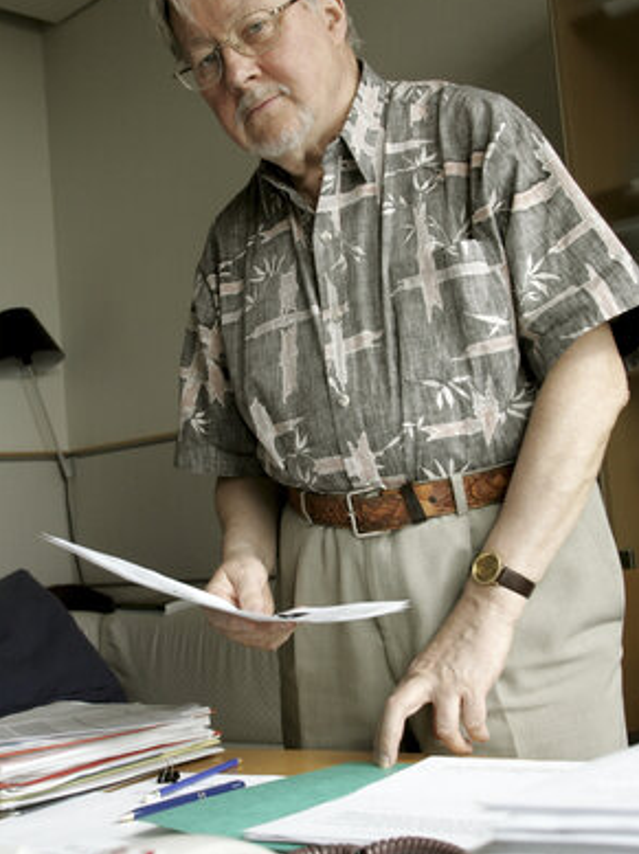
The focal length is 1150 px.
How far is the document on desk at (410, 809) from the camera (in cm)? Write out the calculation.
Edges: (246, 835), (573, 766)
Physical size ~ 24.7 cm
Apparent size = sqrt((573 - 246)**2 + (835 - 766)**2) = 334 px
Depth = focal length * physical size / apparent size = 1150 * 24.7 / 334 = 85.0 cm
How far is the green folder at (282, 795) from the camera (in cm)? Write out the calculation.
Edges: (169, 832), (384, 773)
Physical size ~ 17.5 cm
Apparent size = sqrt((384 - 169)**2 + (832 - 773)**2) = 223 px
Depth = focal length * physical size / apparent size = 1150 * 17.5 / 223 = 90.2 cm
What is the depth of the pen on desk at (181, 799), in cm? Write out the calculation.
Edges: (130, 816), (243, 781)
Physical size ~ 10.7 cm
Apparent size = sqrt((243 - 130)**2 + (816 - 781)**2) = 118 px
Depth = focal length * physical size / apparent size = 1150 * 10.7 / 118 = 104.3 cm
